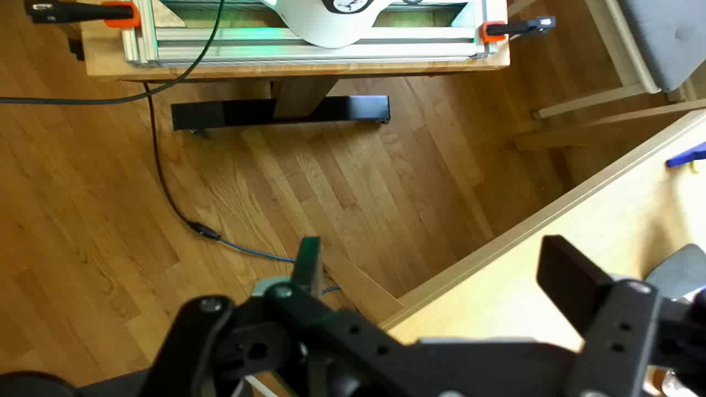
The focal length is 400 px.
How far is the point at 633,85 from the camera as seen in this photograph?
110.9cm

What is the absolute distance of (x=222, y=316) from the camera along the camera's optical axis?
0.337ft

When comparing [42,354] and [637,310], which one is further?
[42,354]

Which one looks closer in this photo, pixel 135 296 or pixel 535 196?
pixel 135 296

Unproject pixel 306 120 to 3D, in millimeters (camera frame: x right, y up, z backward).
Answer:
(-152, 246, -1239)

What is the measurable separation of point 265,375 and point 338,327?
137.7 cm

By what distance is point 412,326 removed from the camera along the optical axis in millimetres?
629

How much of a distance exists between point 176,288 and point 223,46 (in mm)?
958

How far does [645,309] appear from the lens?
102 millimetres

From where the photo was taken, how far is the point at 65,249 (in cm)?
114.6

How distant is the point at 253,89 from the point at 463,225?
34.60 inches

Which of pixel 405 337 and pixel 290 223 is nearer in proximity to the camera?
pixel 405 337

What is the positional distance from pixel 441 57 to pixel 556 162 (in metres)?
1.256

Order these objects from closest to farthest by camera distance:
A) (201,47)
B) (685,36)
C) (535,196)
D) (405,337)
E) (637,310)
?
(637,310), (201,47), (405,337), (685,36), (535,196)

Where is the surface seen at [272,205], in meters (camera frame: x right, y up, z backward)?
(-0.269, -0.015, -1.300)

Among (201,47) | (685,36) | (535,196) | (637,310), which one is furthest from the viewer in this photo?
(535,196)

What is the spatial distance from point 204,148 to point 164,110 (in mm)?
156

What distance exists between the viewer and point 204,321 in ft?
0.330

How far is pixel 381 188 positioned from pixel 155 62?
1015 mm

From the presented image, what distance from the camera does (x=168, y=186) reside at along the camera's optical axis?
1212mm

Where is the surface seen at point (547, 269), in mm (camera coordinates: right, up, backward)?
(72, -26, -151)

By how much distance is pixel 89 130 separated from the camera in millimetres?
1147

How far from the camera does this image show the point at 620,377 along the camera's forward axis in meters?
0.074
